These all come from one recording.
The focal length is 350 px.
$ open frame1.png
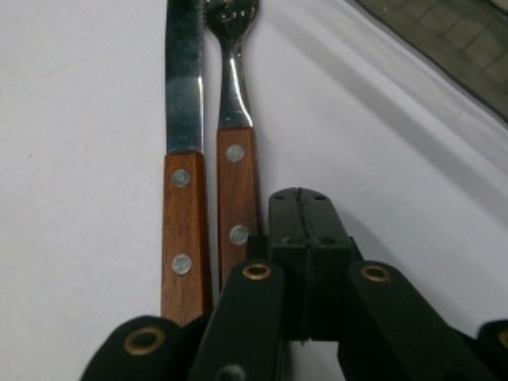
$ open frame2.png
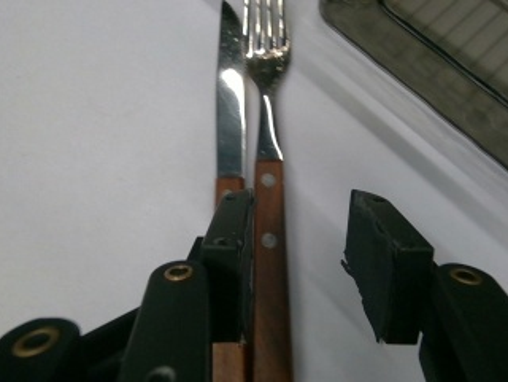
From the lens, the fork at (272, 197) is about 6.0 inches away.
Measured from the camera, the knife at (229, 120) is 6.7 inches away.
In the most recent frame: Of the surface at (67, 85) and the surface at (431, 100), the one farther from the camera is the surface at (67, 85).
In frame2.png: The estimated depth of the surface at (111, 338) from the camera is 2.5 inches.
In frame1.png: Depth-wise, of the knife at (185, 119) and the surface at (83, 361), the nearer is the surface at (83, 361).
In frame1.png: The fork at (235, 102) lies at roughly 4.9 inches from the camera.
